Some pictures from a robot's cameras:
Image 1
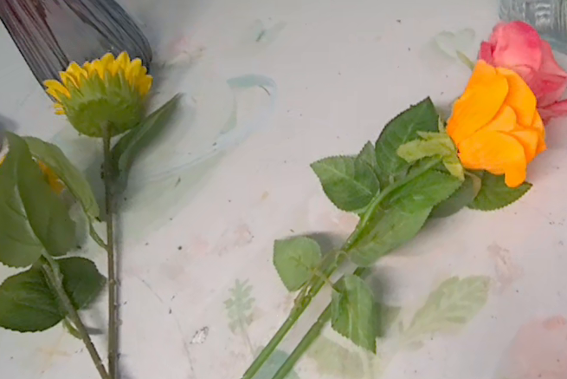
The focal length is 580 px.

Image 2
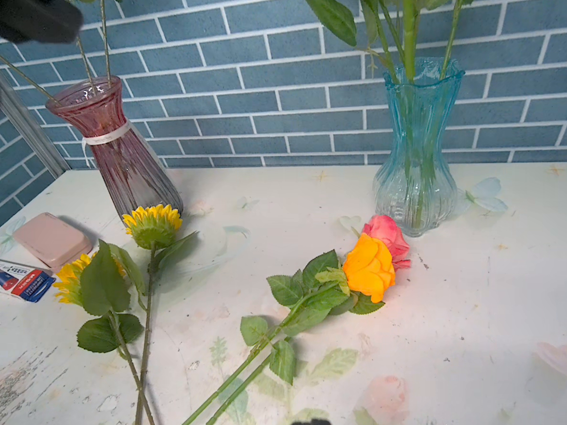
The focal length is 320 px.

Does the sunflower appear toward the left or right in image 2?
Left.
